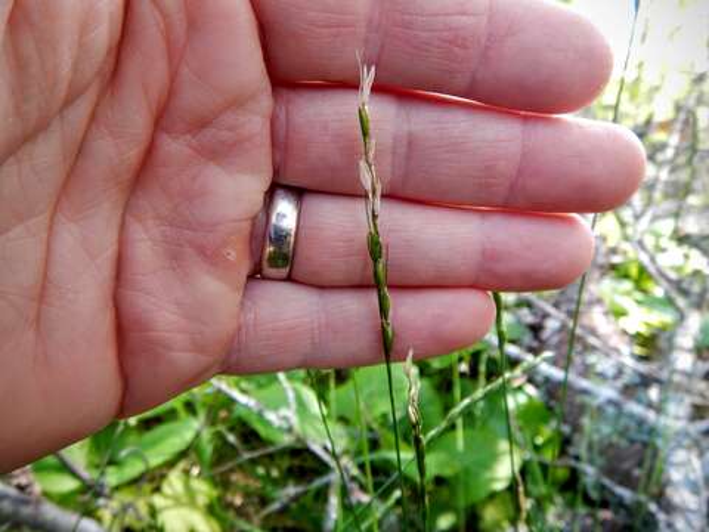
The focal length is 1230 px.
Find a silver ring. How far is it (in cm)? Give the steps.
Pixel: (279, 234)
Opposite edges: (273, 278), (287, 188)
Size in pixels = √((287 - 273)² + (278 - 188)²) = 91 px
True size ≈ 2.1 cm
Distance from the camera = focal length × true size / size in pixels = 1230 × 2.1 / 91 = 28.4 cm
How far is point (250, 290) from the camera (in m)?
0.289
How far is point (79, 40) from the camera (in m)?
0.249
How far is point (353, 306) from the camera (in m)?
0.290
